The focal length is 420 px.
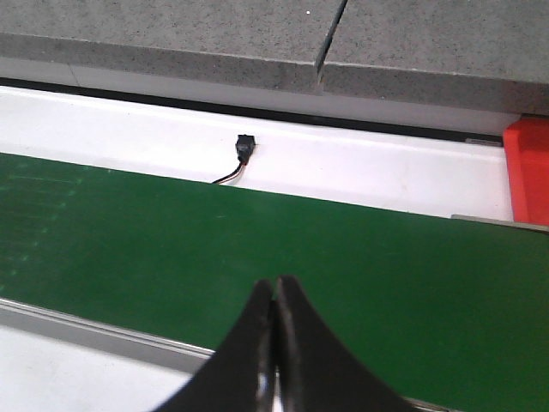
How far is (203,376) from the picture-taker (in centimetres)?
7.1

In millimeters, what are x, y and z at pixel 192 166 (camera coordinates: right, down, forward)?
(-96, -37, 512)

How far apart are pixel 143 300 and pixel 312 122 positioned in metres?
0.318

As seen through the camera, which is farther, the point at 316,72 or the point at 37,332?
the point at 316,72

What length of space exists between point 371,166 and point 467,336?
0.238 meters

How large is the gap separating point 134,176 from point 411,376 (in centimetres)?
29.3

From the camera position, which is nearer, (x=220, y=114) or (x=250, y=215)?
(x=250, y=215)

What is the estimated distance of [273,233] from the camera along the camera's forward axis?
13.87 inches

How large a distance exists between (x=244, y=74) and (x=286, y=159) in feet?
0.366

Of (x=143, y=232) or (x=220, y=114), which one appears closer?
(x=143, y=232)

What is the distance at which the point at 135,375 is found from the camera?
0.357m

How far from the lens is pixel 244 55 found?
0.483 metres

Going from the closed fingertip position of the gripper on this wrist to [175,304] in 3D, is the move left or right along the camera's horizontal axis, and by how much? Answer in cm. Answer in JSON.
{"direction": "left", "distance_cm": 7.6}

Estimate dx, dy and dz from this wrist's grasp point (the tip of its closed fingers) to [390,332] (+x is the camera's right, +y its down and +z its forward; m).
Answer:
(0.079, 0.062, 0.176)

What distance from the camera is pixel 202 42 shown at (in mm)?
508

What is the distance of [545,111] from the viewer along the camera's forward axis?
430 millimetres

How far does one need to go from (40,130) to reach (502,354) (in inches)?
23.19

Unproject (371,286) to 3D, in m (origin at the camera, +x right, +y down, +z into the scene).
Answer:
(0.074, 0.067, 0.315)

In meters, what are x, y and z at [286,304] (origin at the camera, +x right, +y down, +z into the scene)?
(0.003, 0.025, 0.097)

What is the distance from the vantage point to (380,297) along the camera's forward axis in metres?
0.309

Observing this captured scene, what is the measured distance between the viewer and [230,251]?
13.62 inches

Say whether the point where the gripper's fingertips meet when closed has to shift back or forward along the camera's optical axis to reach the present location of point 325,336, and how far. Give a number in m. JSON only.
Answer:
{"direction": "back", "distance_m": 0.032}

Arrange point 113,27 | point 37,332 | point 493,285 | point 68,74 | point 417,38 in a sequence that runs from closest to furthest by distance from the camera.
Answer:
1. point 493,285
2. point 37,332
3. point 417,38
4. point 113,27
5. point 68,74

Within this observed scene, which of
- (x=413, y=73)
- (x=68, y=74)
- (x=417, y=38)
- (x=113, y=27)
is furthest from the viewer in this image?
(x=68, y=74)

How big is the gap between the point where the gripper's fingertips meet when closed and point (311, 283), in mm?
209

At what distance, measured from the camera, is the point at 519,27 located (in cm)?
47.4

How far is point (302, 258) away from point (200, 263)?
8.2cm
